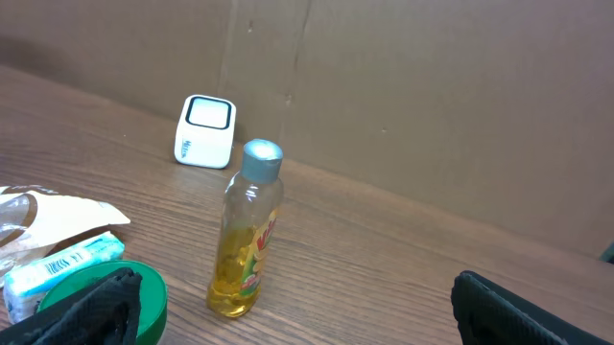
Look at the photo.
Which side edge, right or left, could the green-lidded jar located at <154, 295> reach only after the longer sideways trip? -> right
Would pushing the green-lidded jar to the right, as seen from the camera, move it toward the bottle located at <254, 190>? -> yes
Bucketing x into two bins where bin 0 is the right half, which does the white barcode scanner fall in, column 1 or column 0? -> column 1
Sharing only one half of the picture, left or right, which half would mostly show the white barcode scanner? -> left
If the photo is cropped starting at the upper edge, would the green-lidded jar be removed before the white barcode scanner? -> no
